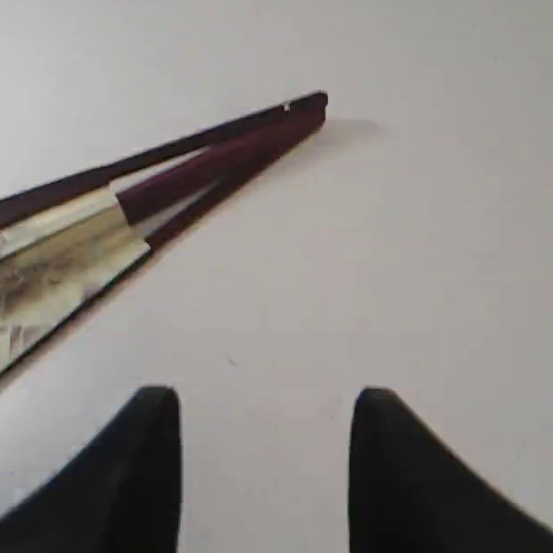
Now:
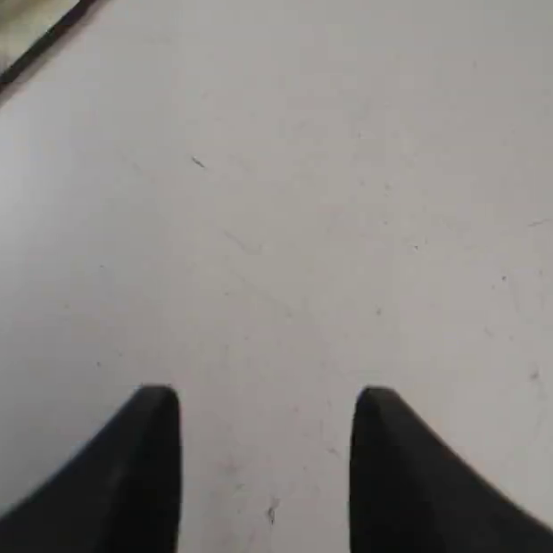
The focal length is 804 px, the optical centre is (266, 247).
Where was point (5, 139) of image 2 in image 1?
[88, 344]
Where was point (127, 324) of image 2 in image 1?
hidden
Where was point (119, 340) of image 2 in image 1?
hidden
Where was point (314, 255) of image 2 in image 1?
[316, 437]
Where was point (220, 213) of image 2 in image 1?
[246, 403]
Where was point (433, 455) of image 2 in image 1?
on the gripper
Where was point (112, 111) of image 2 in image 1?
[169, 325]
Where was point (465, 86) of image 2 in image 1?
[429, 316]
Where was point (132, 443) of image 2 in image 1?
on the gripper
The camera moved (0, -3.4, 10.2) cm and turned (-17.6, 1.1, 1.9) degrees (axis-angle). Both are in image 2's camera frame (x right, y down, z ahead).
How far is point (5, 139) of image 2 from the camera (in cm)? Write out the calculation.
In image 1: (88, 344)
Lens distortion: small
Without the rotation = (88, 344) rotated by (17.6, -1.1, -1.9) degrees = (69, 101)
Disparity in x = 69 - 5 = 64 px
Pixels from centre = 69 - 266 = -197 px
Depth = (focal length * move right - pixels from centre * move ahead) / disparity = (804 * 0 - (-197) * 10.2) / 64 = (0 - (-2009.4)) / 64 = 2009.4 / 64 = 31.4 cm
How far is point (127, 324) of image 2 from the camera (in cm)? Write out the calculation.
In image 1: hidden, so can't triangulate
Estimated depth ~ 29.3 cm
